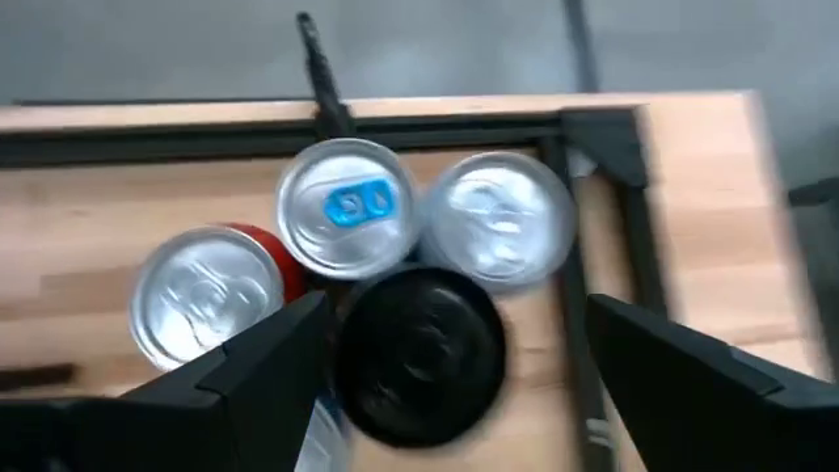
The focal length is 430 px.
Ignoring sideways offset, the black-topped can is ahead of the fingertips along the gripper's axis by 1.3 cm.
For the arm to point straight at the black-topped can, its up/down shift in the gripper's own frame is 2.0 cm down.
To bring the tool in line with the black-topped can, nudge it left.
